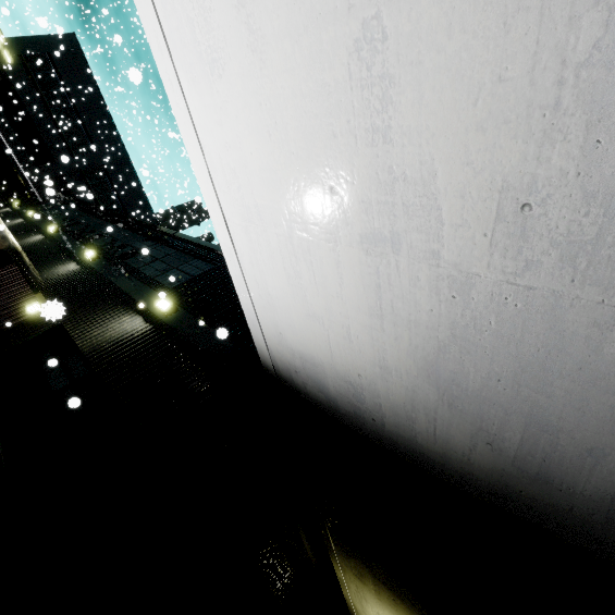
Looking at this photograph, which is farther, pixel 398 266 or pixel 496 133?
pixel 398 266

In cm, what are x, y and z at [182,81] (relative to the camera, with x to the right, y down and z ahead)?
(-91, -165, 261)

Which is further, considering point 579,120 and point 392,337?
point 392,337

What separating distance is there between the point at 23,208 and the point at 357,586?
27.5 metres

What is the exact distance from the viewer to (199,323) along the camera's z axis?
22.7 ft

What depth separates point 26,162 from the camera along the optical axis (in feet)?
92.7

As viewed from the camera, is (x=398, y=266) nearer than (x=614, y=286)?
No

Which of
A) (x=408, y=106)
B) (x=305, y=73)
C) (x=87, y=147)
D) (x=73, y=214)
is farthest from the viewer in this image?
(x=87, y=147)

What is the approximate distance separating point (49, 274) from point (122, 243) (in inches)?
104

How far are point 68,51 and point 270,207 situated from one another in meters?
36.6

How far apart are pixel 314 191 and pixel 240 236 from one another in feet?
3.90

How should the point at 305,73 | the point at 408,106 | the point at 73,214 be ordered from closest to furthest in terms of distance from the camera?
the point at 408,106
the point at 305,73
the point at 73,214

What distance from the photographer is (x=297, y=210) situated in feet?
7.77

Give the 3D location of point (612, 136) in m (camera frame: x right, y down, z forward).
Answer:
(0.95, -0.53, 1.05)

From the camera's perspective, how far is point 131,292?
8.97 meters

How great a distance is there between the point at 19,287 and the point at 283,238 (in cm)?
1486

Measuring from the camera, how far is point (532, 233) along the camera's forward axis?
1352 millimetres

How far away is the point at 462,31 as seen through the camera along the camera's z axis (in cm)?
121

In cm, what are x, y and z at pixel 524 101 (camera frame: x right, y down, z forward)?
(75, -71, 117)

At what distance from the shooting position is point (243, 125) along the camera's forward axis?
2.35m

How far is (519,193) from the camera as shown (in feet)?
4.32

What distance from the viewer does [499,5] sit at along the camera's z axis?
1102mm

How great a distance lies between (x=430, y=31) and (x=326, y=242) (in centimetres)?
124
